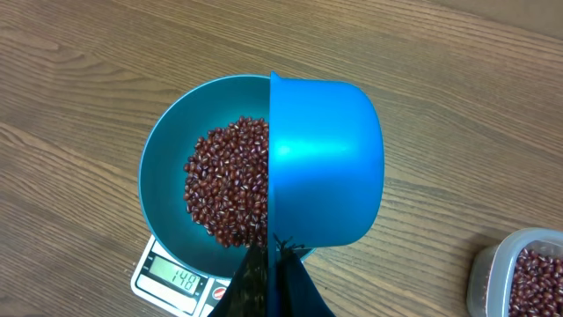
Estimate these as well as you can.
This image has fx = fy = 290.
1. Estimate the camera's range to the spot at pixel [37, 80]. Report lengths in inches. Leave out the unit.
14.6
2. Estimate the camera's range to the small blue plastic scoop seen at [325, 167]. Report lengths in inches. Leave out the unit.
3.3
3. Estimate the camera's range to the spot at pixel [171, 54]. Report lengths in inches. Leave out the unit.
15.0
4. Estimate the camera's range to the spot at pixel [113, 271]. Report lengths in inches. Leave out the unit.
12.1
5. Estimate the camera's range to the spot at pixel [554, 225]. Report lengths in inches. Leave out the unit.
12.3
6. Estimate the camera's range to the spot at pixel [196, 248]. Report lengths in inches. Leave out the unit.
9.6
